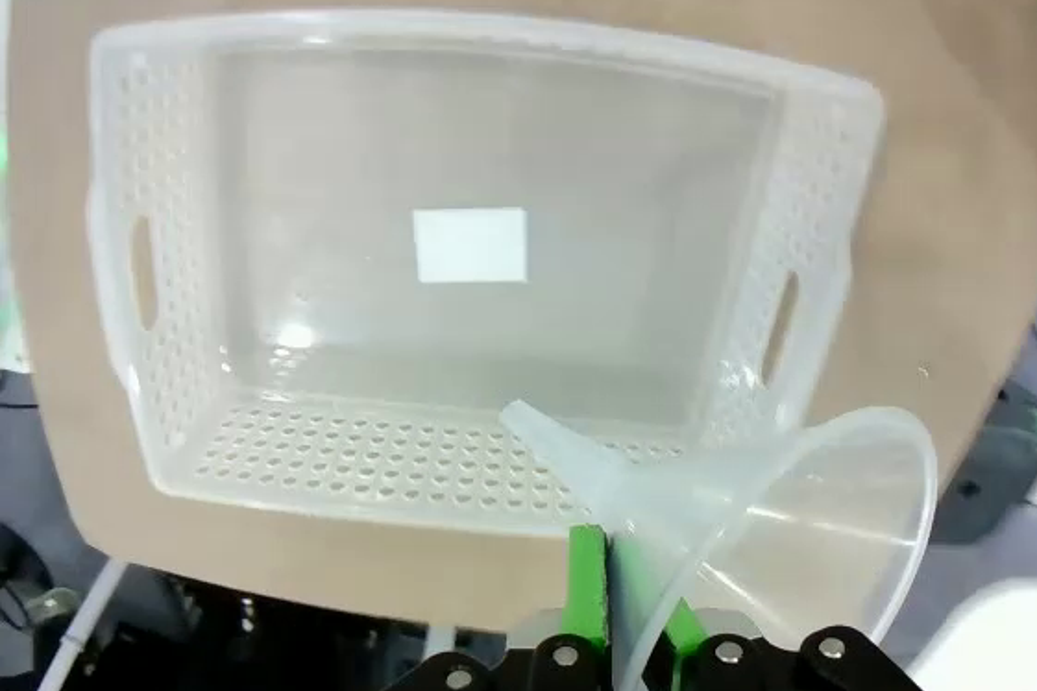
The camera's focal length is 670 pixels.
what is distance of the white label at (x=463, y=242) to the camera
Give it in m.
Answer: In this image, the depth of the white label at (x=463, y=242) is roughly 0.303 metres.
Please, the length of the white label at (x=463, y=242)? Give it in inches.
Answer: The actual length of the white label at (x=463, y=242) is close to 2.0 inches.
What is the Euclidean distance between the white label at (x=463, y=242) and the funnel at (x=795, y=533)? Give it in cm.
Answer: distance from the white label at (x=463, y=242) to the funnel at (x=795, y=533) is roughly 20.9 centimetres
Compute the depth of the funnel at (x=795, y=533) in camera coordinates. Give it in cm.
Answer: From the viewpoint of this photo, the funnel at (x=795, y=533) is 16.4 centimetres away.
